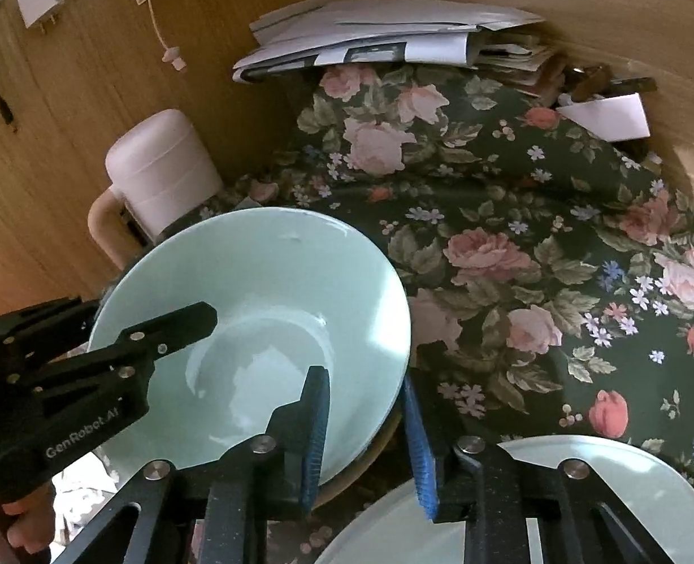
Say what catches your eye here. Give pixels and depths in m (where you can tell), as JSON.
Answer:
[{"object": "pale plate", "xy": [624, 490]}, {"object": "dark flowered cloth", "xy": [567, 236], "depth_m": 0.218}]

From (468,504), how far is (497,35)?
0.276 m

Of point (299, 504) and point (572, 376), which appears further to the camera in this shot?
point (572, 376)

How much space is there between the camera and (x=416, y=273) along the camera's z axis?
0.773ft

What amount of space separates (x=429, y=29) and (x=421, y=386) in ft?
0.666

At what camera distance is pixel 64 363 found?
0.326ft

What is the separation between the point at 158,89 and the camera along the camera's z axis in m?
0.250

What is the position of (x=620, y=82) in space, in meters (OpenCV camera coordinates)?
(0.197, -0.149, 0.164)

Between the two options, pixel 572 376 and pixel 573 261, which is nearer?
pixel 572 376

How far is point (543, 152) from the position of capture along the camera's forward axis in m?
0.197

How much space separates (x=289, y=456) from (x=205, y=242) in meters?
0.137

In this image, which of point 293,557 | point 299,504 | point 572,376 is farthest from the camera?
point 572,376

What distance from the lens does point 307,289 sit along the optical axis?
0.581ft

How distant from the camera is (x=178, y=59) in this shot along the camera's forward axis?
9.65 inches

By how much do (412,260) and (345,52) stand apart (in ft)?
0.514

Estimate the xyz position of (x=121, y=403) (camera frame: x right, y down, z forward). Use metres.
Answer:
(-0.077, 0.040, 0.096)

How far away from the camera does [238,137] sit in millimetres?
325

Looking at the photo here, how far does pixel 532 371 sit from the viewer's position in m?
0.169
